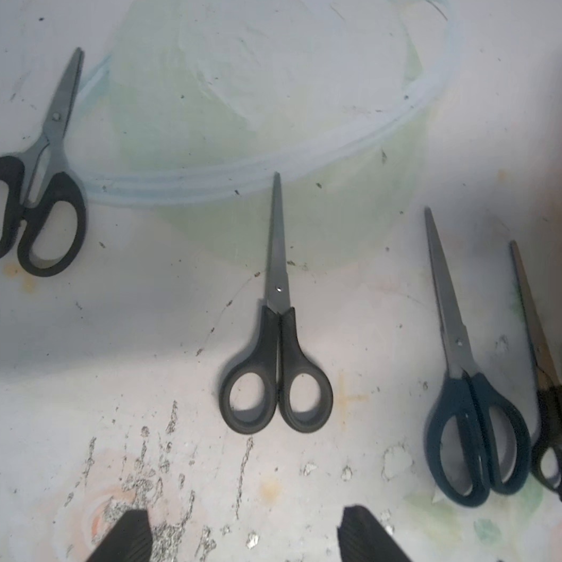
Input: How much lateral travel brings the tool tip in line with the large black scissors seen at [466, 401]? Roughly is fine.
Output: right: 137 mm
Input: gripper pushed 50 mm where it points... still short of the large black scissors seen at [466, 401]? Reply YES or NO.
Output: YES
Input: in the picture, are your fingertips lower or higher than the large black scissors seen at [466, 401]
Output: lower
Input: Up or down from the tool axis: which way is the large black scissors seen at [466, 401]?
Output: down
